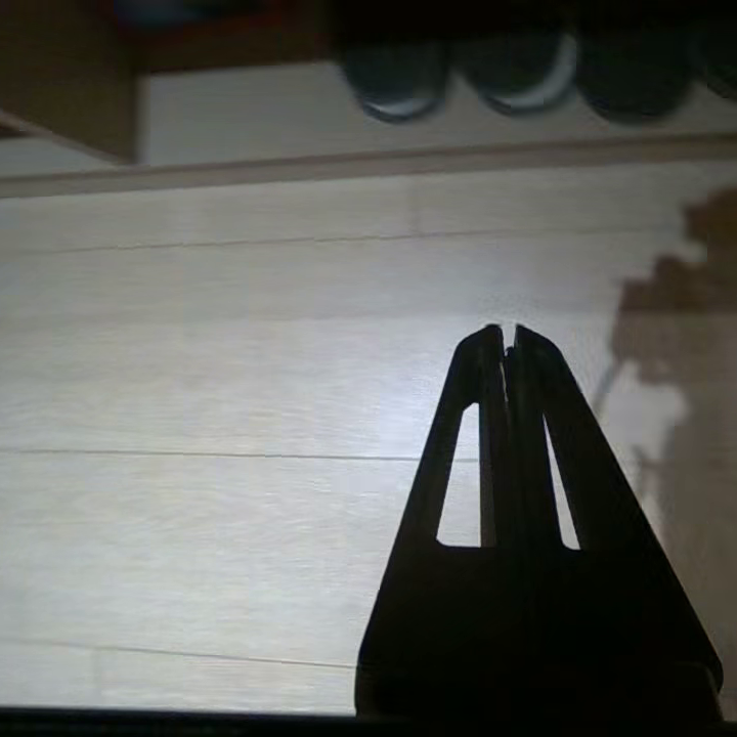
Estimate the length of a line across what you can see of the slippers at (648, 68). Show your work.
Real span ≈ 8.1 cm
Edges: (579, 63), (691, 72)
Span in pixels = √((691 - 579)² + (72 - 63)²) = 112 px
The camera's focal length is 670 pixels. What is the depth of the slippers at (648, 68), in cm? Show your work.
Depth = focal length · real span / span in pixels = 670 · 8.1 / 112 = 48.5 cm
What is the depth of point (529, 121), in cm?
51.7
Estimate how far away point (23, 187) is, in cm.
62.4
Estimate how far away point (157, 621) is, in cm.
67.9
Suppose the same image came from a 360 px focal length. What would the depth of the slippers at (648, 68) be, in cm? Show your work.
Depth = focal length · real span / span in pixels = 360 · 8.1 / 112 = 26.0 cm
